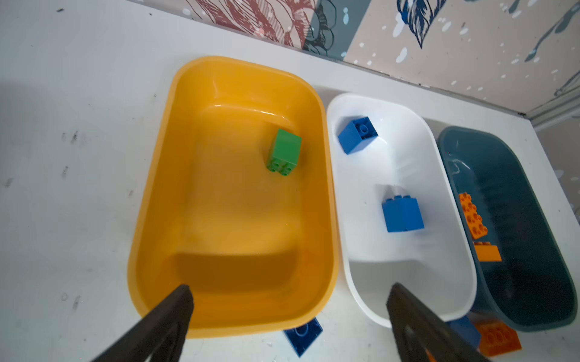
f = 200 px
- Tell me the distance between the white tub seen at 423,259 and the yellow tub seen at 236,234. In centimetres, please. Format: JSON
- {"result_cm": 24.7}
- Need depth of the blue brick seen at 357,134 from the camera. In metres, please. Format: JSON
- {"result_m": 0.273}
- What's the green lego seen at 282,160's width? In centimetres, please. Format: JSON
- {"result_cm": 3.4}
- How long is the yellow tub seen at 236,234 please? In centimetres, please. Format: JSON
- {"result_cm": 24.6}
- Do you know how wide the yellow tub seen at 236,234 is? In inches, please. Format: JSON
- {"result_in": 6.5}
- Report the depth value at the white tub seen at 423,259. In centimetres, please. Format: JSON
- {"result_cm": 27.2}
